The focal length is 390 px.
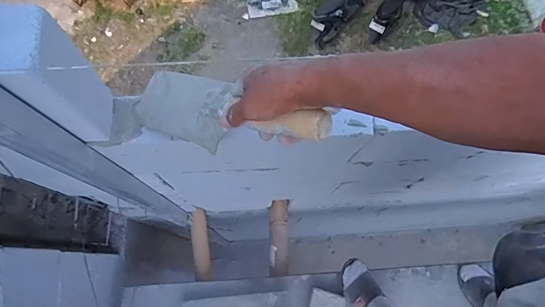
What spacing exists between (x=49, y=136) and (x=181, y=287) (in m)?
0.820

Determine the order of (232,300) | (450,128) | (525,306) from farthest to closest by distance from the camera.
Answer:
(232,300) > (525,306) > (450,128)

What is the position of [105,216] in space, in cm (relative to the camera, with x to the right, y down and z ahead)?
(-55.5, 21.1, 129.6)

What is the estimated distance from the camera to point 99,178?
58.9cm

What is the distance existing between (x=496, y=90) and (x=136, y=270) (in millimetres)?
1482

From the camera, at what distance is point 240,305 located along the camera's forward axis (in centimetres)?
108.9

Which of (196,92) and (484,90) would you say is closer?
(484,90)

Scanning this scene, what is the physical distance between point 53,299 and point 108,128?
1.793 feet

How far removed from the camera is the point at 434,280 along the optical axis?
3.932ft

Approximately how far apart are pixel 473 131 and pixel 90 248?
3.618ft

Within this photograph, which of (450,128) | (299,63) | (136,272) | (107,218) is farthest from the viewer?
(136,272)

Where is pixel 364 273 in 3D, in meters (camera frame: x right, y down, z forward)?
(0.273, 0.358, 1.155)

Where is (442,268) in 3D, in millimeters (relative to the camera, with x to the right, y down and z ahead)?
(529, 359, 1214)

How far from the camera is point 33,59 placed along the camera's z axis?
1.135ft

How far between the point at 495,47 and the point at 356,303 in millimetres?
997

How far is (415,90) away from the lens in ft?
1.009

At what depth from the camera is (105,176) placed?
599mm

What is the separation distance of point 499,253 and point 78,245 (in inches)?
39.90

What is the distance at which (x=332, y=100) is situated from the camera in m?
0.360

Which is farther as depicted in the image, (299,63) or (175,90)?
(175,90)

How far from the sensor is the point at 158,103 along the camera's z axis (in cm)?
53.5

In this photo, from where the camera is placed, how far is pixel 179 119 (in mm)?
528

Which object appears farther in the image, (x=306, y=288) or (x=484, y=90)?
(x=306, y=288)
